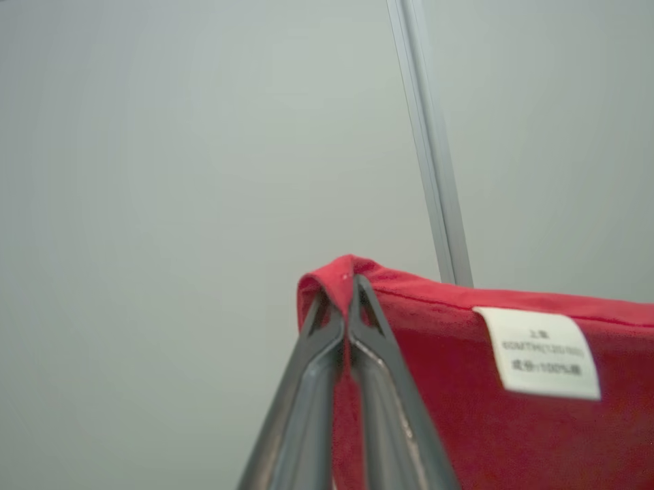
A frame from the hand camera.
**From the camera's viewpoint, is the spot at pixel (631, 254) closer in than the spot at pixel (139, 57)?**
No

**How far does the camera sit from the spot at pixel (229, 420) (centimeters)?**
62.2

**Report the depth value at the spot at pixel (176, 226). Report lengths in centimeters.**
61.1

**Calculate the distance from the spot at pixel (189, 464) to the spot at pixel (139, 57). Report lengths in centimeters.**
73.9

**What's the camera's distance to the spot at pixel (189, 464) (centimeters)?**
61.5

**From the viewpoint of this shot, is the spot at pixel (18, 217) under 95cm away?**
Yes

